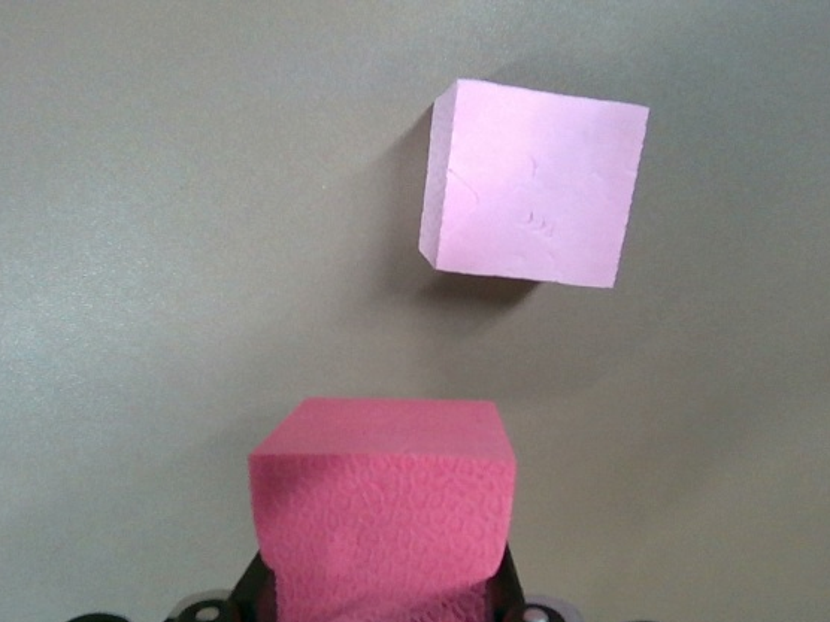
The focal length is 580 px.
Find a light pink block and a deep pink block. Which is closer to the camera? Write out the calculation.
Light pink block: at (536, 184), depth ≈ 18.7 cm
Deep pink block: at (381, 498), depth ≈ 12.2 cm
Compare the depths: 12.2 < 18.7
Closer to the camera: deep pink block
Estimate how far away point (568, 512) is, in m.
0.298
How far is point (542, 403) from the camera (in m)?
0.278
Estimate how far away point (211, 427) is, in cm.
26.2
